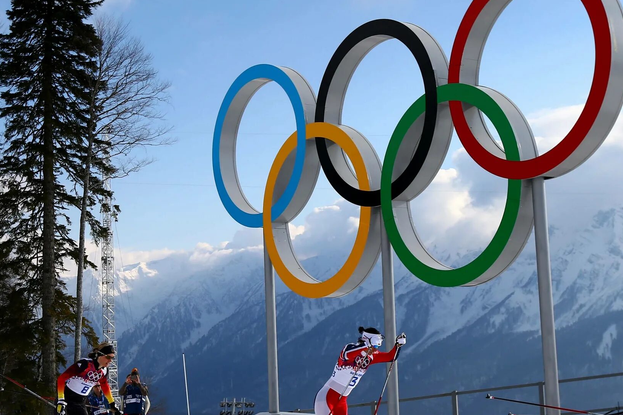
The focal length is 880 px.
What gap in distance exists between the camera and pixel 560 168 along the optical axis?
13.6 metres

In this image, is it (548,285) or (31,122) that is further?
(31,122)

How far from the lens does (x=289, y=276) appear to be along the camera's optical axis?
18.5 meters

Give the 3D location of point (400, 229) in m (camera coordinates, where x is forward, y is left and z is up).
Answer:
(16.24, -1.62, -0.41)

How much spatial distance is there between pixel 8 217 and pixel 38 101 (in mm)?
3948

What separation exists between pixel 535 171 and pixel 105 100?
19.0m

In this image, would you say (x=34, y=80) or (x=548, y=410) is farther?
(x=34, y=80)

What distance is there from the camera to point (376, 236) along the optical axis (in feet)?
56.0

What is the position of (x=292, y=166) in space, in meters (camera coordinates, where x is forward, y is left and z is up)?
(19.08, 0.41, 0.88)

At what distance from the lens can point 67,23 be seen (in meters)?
29.4

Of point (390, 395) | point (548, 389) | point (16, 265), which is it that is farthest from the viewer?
point (16, 265)

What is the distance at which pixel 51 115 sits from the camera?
1119 inches

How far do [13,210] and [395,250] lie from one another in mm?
16464

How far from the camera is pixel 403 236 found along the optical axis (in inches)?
636

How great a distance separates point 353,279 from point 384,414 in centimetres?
310

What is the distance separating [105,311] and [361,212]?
164ft

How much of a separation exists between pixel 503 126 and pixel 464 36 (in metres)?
1.93

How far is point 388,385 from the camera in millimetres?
15966

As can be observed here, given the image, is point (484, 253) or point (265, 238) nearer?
point (484, 253)

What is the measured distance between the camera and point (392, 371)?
1417 cm

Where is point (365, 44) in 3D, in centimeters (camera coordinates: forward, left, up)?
(1796, -108, 327)

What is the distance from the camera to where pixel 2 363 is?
41152 mm

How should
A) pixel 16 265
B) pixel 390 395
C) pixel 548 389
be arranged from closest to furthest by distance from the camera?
pixel 548 389, pixel 390 395, pixel 16 265
